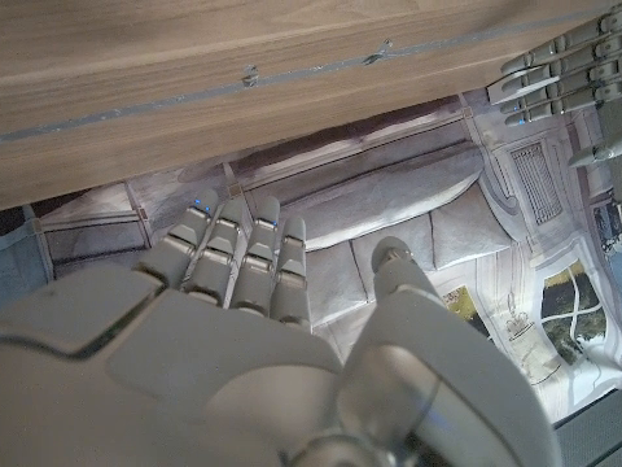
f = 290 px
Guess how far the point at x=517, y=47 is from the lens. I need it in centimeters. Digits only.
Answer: 55.5
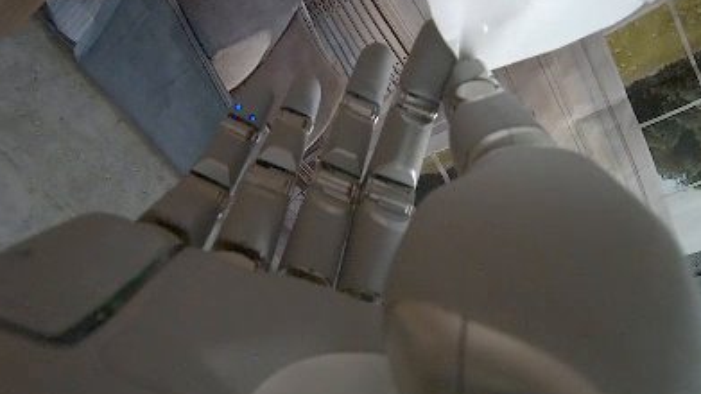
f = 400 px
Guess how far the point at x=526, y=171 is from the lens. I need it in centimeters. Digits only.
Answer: 6.2
